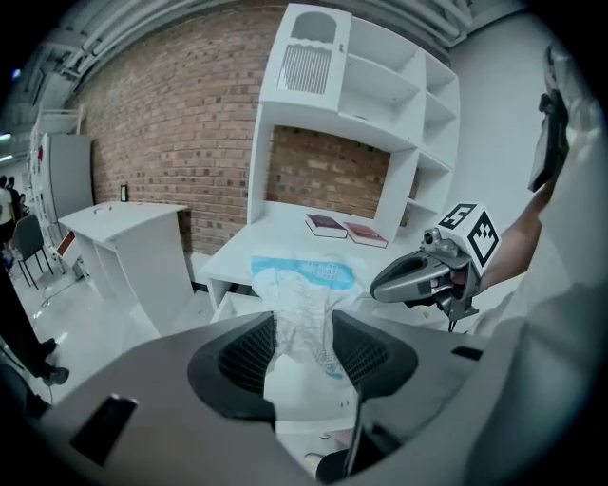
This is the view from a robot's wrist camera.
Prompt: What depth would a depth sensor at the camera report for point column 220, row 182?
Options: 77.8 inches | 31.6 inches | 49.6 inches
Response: 31.6 inches

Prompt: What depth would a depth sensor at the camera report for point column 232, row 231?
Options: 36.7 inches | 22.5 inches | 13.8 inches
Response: 36.7 inches

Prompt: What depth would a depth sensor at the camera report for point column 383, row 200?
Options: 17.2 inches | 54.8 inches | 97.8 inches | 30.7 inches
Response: 30.7 inches

